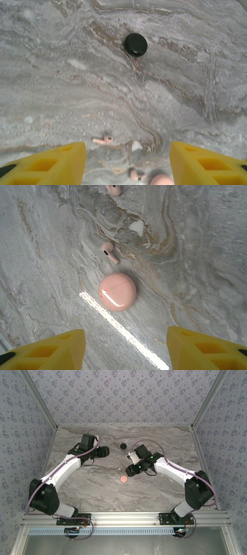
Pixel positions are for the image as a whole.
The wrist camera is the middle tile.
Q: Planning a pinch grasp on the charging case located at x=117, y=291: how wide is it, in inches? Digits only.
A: 1.9
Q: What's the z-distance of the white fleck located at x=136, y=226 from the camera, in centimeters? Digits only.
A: 19.5
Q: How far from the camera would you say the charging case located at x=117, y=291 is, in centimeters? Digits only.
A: 18.0
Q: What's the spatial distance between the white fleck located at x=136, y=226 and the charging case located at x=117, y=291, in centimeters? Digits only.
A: 8.8
